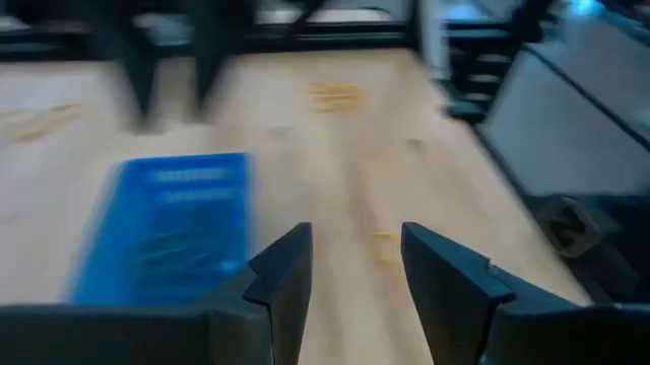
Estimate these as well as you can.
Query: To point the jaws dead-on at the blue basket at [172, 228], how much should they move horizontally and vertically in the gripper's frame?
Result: left 153 mm, then down 84 mm
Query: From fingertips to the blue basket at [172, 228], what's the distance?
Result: 246 mm
